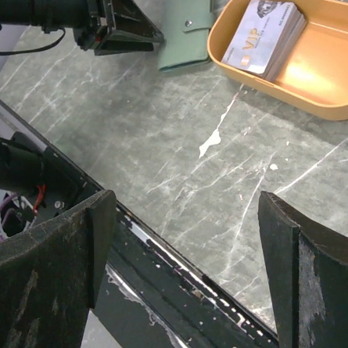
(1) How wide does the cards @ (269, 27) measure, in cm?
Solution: About 7 cm.
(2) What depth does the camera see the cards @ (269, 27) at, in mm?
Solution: Around 365 mm.
